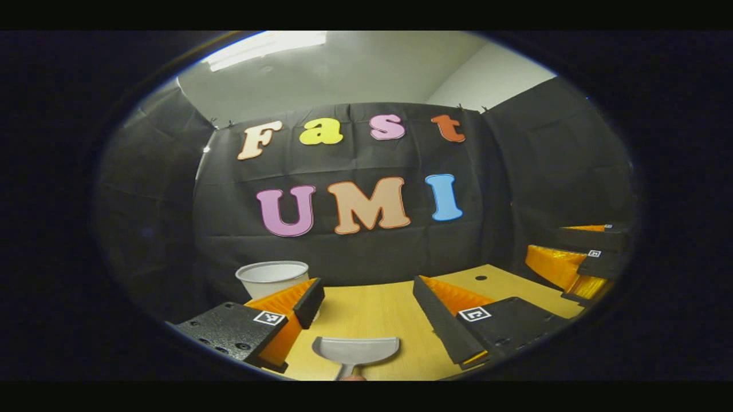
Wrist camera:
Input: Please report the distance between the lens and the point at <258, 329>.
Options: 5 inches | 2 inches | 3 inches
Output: 2 inches
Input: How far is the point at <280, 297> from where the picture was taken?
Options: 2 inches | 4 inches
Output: 4 inches
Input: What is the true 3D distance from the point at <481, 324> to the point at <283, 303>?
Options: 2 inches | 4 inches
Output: 4 inches
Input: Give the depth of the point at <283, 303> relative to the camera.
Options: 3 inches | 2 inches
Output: 3 inches
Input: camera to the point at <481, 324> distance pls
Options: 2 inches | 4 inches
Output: 2 inches
